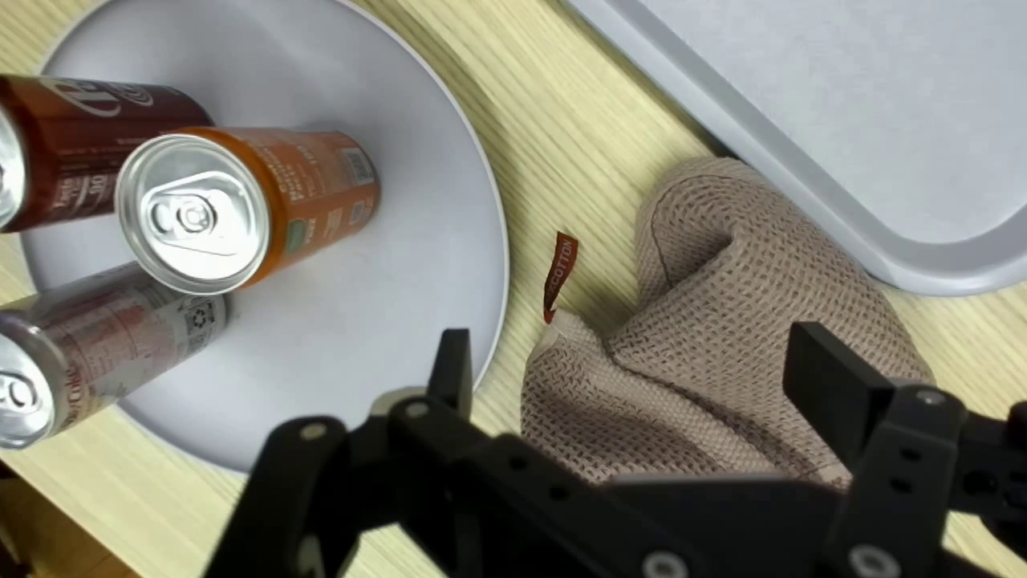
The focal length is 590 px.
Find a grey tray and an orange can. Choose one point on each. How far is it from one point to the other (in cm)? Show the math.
Grey tray: at (861, 93), depth ≈ 25.0 cm
Orange can: at (241, 197), depth ≈ 19.2 cm
Difference in the image plane ≈ 24.3 cm
Depth difference = 25.0 - 19.2 = 5.8 cm
Straight-line distance = √(difference in the image plane² + depth difference²) = √(24.3² + 5.8²) = 25.0 cm
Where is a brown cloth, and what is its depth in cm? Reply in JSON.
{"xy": [658, 398], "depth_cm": 26.5}
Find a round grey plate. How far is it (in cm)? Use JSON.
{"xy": [294, 63], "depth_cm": 27.9}
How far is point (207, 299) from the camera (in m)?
0.30
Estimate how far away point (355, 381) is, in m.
0.32
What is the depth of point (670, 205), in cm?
23.9
